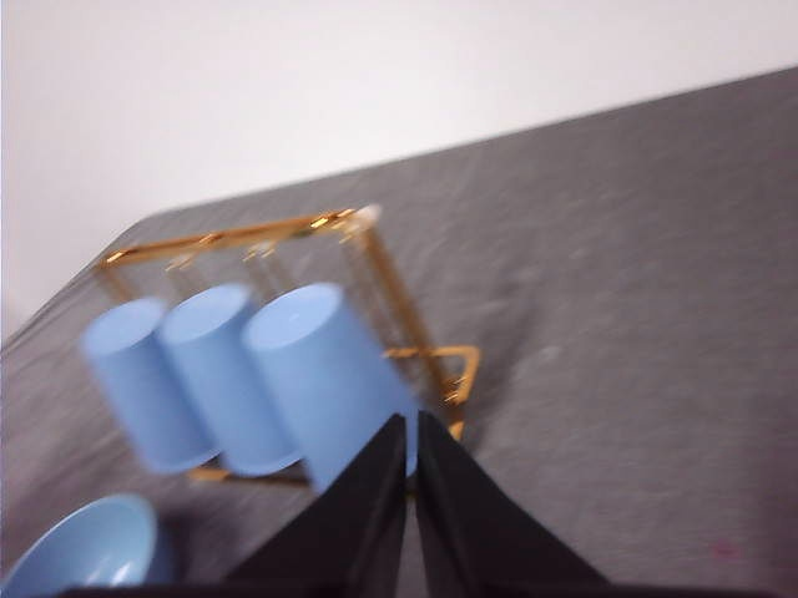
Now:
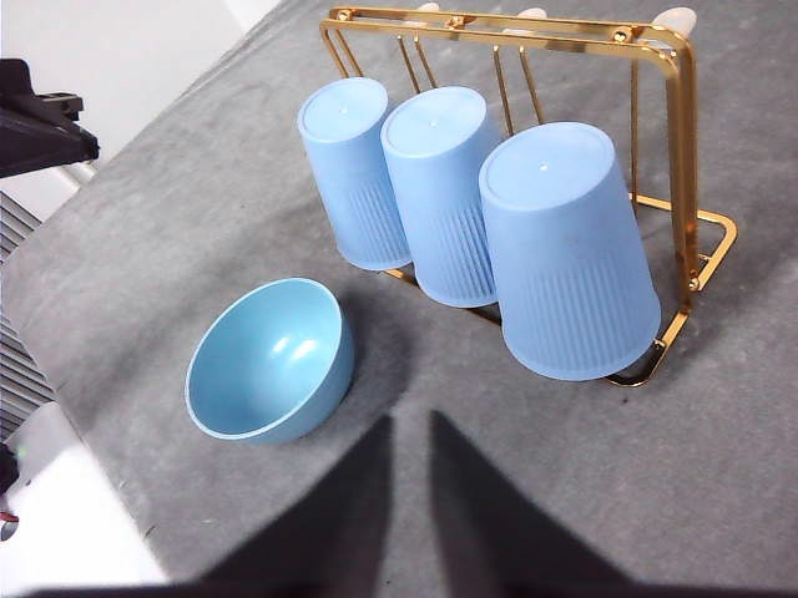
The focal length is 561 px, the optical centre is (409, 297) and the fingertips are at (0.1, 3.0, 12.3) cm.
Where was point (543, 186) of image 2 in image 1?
[295, 326]
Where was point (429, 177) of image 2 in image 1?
[211, 353]
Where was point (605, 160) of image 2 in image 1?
[335, 297]
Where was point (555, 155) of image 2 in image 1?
[301, 306]
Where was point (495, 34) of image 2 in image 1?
[241, 239]
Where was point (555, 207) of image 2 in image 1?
[306, 335]
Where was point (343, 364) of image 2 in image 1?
[164, 573]
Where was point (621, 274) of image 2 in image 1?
[382, 384]
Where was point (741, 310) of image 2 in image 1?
[495, 408]
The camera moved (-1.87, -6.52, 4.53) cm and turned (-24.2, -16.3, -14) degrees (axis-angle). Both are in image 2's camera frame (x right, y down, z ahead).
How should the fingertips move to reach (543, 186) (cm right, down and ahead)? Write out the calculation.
Match in image 1: (295, 326)
Lens distortion: small
With the camera's turn undone = (295, 326) rotated by (24.2, 16.3, 14) degrees = (482, 71)
Parallax in y = 71 - 186 = -115 px
Pixels from centre = 71 - 297 = -226 px
Depth = (focal length × move down - pixels from centre × move ahead) / parallax = (561 × (-6.52) - (-226) × 4.53) / (-115) = (-3657.72 - (-1023.78)) / (-115) = -2633.94 / (-115) = 22.9 cm
Right of the camera = (x - centre x) × depth / focal length = (543 - 409) × 22.9 / 561 = 5.5 cm
Down from the camera = (y - centre y) × depth / focal length = (186 - 297) × 22.9 / 561 = -4.5 cm
From the fingertips = (right, down, depth) - fingertips = (5.5, -4.5, 22.9) - (0.1, 3.0, 12.3) = (5.4, -7.5, 10.6) cm
Would closing now pinch that exact spot? no
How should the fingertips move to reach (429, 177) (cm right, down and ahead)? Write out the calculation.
Match in image 1: (211, 353)
Lens distortion: small
With the camera's turn undone = (211, 353) rotated by (24.2, 16.3, 14) degrees = (394, 82)
Parallax in y = 82 - 177 = -95 px
Pixels from centre = 82 - 297 = -215 px
Depth = (focal length × move down - pixels from centre × move ahead) / parallax = (561 × (-6.52) - (-215) × 4.53) / (-95) = (-3657.72 - (-973.95)) / (-95) = -2683.77 / (-95) = 28.3 cm
Right of the camera = (x - centre x) × depth / focal length = (429 - 409) × 28.3 / 561 = 1.0 cm
Down from the camera = (y - centre y) × depth / focal length = (177 - 297) × 28.3 / 561 = -6.1 cm
From the fingertips = (right, down, depth) - fingertips = (1.0, -6.1, 28.3) - (0.1, 3.0, 12.3) = (0.9, -9.1, 16.0) cm
Would closing now pinch that exact spot? no
